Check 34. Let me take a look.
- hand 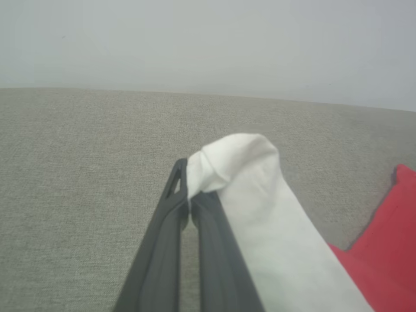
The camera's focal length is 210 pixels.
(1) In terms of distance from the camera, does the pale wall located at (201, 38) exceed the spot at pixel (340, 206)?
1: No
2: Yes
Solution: 2
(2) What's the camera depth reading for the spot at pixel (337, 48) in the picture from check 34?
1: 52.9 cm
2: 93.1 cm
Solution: 1
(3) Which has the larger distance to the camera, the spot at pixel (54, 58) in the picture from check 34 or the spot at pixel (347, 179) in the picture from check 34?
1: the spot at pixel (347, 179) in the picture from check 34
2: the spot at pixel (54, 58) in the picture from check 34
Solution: 2
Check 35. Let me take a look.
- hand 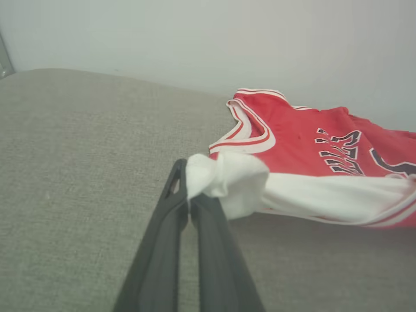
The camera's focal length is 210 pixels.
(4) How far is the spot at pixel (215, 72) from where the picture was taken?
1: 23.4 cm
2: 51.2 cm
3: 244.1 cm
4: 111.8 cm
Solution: 2
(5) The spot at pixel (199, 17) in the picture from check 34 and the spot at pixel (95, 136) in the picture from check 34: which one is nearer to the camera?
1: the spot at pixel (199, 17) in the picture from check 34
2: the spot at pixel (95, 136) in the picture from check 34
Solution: 2
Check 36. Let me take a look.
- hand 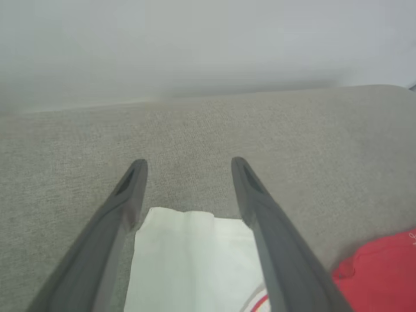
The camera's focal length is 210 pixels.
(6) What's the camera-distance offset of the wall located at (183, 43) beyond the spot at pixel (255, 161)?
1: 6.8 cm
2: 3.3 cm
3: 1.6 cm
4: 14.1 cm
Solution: 1
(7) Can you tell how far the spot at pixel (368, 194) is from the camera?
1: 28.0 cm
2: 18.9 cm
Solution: 1
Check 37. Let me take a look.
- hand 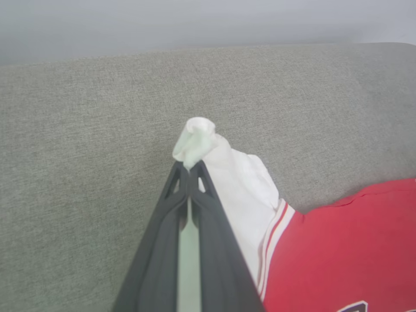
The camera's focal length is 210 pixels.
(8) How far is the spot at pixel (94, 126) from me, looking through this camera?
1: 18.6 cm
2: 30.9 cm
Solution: 1
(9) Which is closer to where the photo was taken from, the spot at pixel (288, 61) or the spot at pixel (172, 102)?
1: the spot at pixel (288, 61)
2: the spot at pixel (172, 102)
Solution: 2
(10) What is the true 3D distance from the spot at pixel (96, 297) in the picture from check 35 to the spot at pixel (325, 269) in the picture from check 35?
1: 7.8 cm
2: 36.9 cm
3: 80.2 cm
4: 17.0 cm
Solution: 4
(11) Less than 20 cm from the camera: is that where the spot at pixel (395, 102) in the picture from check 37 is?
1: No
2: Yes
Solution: 1
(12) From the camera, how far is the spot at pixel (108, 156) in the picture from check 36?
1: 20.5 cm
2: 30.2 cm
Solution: 1
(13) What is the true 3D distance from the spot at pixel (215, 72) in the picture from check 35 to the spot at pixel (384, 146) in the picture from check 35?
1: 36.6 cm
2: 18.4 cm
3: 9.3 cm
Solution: 1
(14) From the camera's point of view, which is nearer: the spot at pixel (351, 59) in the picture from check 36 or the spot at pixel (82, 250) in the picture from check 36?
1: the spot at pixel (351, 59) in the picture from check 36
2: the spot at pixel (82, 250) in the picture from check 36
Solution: 2
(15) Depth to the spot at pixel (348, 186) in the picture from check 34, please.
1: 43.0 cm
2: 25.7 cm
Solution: 2
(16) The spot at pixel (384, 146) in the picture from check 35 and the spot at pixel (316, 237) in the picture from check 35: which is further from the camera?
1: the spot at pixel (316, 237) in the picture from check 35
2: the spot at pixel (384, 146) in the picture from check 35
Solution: 2
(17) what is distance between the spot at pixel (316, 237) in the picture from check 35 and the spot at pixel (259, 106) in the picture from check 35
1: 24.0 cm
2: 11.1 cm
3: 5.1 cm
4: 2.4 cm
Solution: 1
